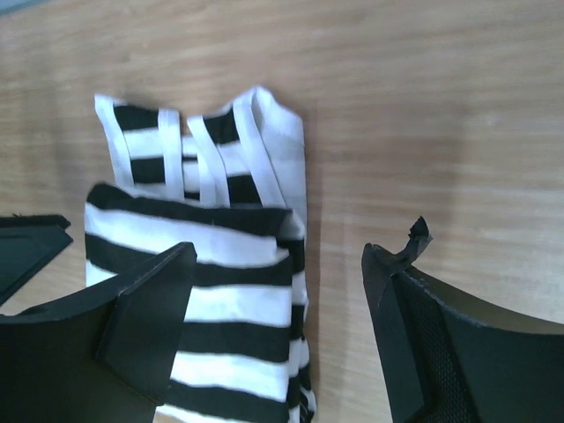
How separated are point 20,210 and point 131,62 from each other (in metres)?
0.206

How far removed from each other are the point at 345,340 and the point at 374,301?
7.4 centimetres

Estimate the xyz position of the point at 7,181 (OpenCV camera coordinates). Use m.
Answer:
(-0.271, -0.029, 0.336)

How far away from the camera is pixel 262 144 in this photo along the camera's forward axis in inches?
7.31

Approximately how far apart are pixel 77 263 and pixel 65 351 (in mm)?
282

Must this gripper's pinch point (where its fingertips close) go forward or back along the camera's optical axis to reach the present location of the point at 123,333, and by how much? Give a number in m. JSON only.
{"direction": "back", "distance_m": 0.064}

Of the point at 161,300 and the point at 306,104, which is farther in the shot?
the point at 306,104

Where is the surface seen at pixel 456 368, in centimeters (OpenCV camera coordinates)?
(3.6, 3.3, 7.1)

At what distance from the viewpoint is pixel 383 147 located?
0.171 meters

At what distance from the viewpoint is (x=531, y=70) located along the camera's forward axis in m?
0.139

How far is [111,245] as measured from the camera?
0.678 ft

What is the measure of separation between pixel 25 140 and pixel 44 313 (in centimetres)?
31.6

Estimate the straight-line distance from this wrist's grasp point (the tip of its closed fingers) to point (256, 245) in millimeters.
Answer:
16

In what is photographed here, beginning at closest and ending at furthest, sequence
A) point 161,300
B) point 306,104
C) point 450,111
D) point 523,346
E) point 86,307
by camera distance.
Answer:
1. point 523,346
2. point 86,307
3. point 161,300
4. point 450,111
5. point 306,104

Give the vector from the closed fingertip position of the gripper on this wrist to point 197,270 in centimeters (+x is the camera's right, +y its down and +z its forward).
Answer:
(-4.1, 1.3, 2.9)

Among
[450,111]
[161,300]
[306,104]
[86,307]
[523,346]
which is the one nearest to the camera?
[523,346]

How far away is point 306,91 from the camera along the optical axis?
184 millimetres

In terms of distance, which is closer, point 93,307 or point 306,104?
point 93,307

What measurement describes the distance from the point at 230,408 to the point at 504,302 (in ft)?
0.492

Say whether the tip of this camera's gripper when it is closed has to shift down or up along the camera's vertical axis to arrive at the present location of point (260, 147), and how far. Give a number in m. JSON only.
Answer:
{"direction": "up", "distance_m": 0.052}

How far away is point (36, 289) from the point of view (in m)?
0.343

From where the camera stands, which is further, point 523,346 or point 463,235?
point 463,235

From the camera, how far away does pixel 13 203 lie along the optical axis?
0.336 m

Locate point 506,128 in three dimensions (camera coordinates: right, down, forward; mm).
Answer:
(96, -35, 146)

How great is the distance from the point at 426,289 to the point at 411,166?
8.8cm

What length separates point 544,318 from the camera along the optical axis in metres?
0.151

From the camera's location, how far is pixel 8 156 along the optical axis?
327 millimetres
